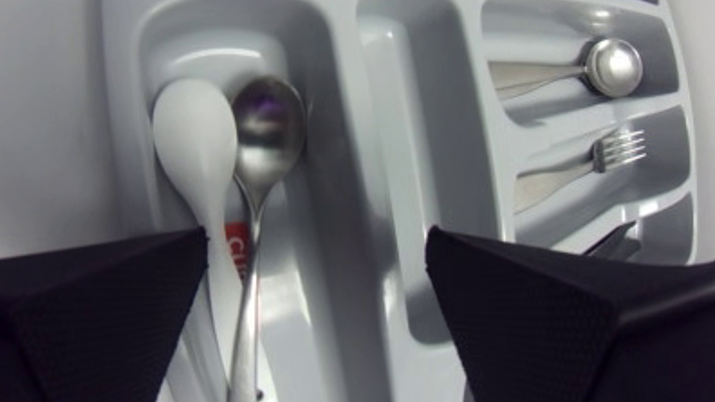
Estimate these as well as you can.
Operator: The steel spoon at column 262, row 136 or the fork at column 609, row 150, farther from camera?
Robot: The fork
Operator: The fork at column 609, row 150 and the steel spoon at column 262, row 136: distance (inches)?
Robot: 9.6 inches
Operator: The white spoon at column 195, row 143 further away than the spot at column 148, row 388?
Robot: Yes
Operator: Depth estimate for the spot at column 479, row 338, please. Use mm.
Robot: 86 millimeters
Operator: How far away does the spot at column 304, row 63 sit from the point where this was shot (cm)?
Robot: 12.9 centimeters
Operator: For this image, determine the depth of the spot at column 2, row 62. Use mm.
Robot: 98 millimeters
